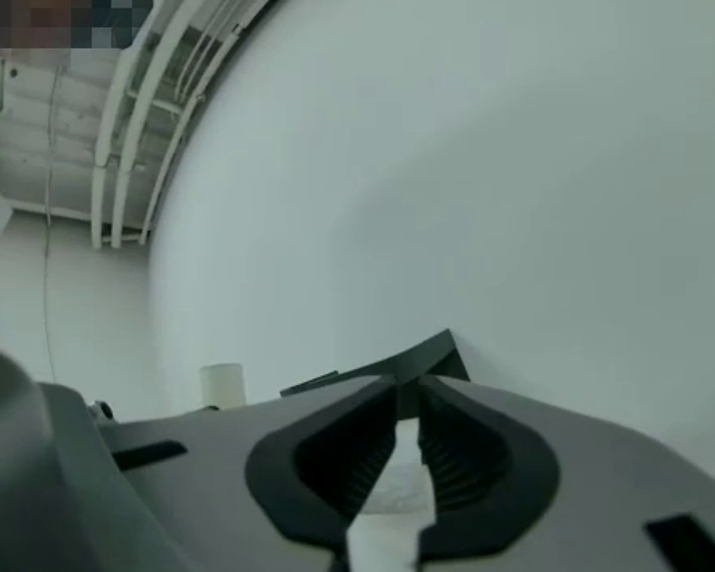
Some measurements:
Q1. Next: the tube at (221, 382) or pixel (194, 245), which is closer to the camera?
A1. tube at (221, 382)

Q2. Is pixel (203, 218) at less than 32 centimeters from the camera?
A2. no

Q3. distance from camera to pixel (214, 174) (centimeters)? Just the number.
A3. 70.1

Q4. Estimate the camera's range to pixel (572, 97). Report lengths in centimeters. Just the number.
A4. 13.2

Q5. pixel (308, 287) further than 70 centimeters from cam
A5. no

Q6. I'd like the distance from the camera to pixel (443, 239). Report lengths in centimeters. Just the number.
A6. 22.7

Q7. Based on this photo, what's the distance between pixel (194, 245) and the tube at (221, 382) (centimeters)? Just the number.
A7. 74.7

